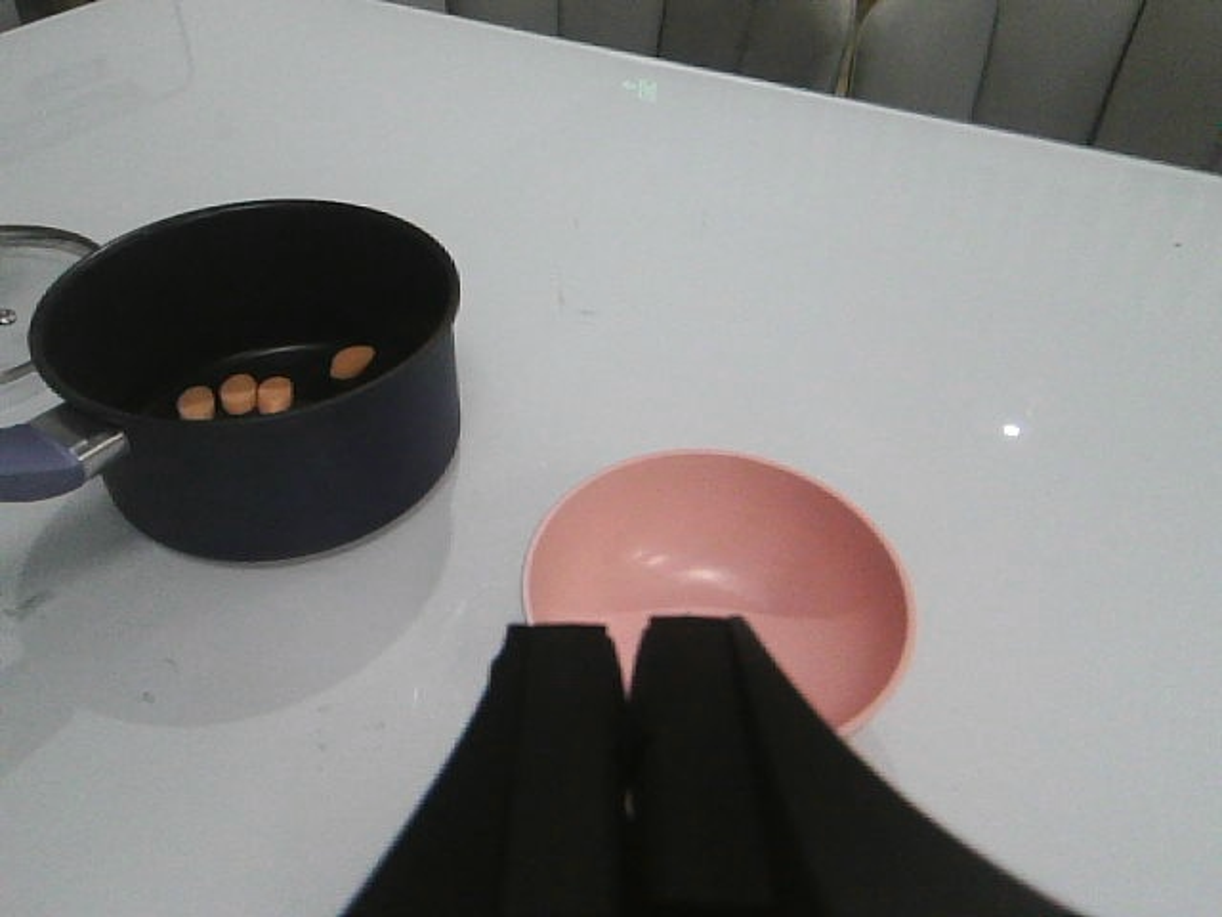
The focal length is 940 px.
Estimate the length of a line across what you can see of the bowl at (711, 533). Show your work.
Physical size: about 13.4 cm
Opposite edges: (536, 533), (913, 622)
Size in pixels = sqrt((913 - 536)^2 + (622 - 533)^2) = 387 px
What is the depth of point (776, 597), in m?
0.377
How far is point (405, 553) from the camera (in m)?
0.407
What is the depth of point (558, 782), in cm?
8.3
